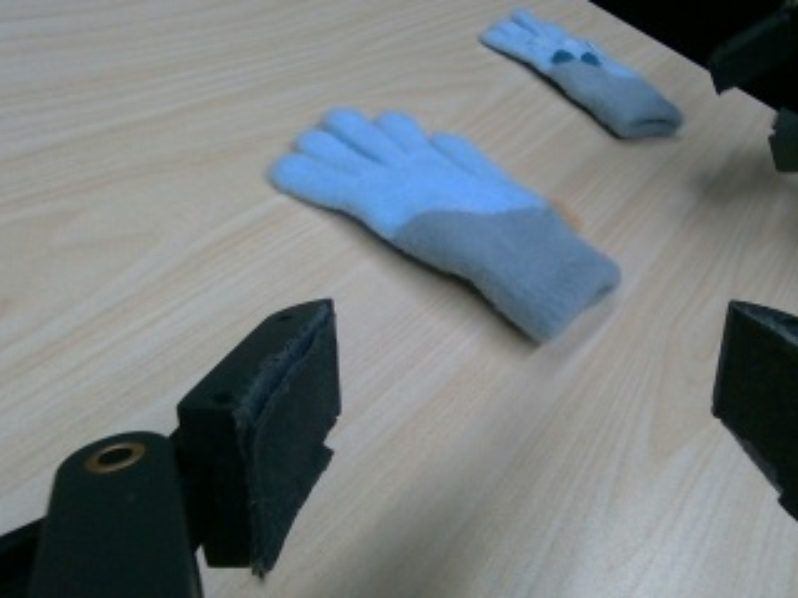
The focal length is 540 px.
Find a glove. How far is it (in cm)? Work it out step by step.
Location: (410, 180)
Endpoints: (312, 129), (600, 298)
Size in the image = sqrt((600 - 312)**2 + (298 - 129)**2) = 334 px
Real size ~ 13.3 cm
Depth = focal length * real size / size in the image = 540 * 13.3 / 334 = 21.5 cm
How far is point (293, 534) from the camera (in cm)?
12.8
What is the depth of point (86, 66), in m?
0.211
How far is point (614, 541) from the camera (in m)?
0.151
